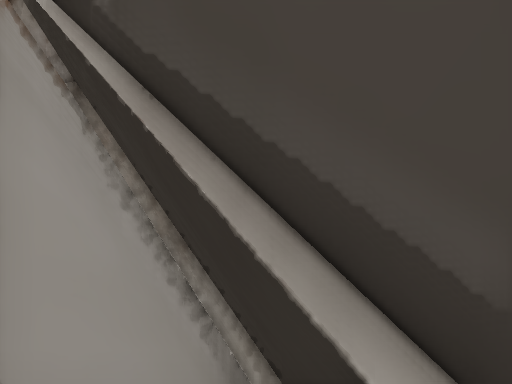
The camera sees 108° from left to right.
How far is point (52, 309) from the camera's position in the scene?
0.280ft

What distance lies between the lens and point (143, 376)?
11.8cm

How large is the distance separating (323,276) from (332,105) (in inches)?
3.57

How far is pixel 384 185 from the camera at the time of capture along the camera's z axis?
0.064 m

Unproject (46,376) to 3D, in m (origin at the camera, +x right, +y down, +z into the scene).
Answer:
(-0.073, 0.065, 0.066)

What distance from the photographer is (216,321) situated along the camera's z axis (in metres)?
0.828

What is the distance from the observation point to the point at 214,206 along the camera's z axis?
13.5 cm

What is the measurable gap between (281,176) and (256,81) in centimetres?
4.9

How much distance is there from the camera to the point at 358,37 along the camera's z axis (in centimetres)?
5.0

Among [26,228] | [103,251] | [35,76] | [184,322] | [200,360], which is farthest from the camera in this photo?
[35,76]

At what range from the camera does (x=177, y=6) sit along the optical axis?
0.331 ft

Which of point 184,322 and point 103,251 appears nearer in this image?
point 103,251

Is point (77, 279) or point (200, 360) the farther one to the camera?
point (200, 360)

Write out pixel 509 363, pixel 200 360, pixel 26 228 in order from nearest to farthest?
1. pixel 509 363
2. pixel 26 228
3. pixel 200 360

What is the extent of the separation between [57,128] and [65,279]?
0.356m

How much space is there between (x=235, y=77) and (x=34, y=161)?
0.638ft

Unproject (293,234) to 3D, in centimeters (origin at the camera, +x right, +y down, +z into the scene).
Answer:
(2.5, 2.8, 12.3)

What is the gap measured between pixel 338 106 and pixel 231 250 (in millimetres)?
142

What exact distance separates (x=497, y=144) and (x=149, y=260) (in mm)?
434

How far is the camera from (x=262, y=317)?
23.3cm

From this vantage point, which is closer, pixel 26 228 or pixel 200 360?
pixel 26 228

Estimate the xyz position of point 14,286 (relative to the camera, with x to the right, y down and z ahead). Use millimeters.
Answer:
(-97, 38, 75)

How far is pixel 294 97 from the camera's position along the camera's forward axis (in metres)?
0.074
